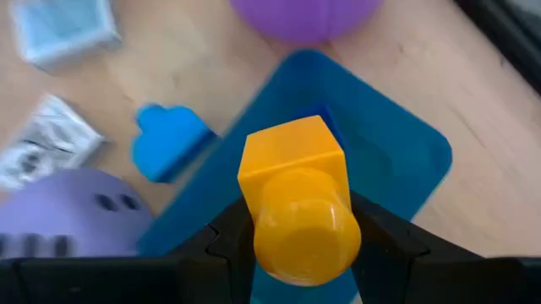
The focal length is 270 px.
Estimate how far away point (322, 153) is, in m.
0.08
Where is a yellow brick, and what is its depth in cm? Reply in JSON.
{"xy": [297, 207], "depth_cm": 6.8}
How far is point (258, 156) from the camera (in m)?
0.09
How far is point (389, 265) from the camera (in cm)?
6.7
